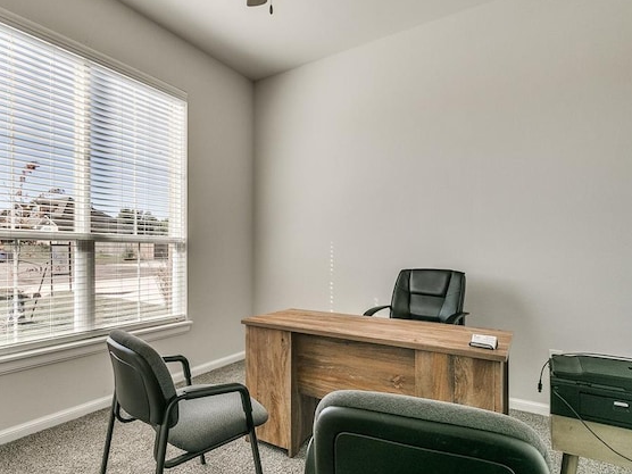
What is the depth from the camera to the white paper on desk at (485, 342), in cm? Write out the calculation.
Opposite edges: (470, 339), (498, 343)
True size parallel to the image plane ≈ 12.4 cm
Size in pixels = √((498 − 470)² + (343 − 339)²) = 28 px
Focal length ≈ 360 px
Depth = focal length × true size ÷ size in pixels = 360 × 12.4 ÷ 28 = 159.4 cm
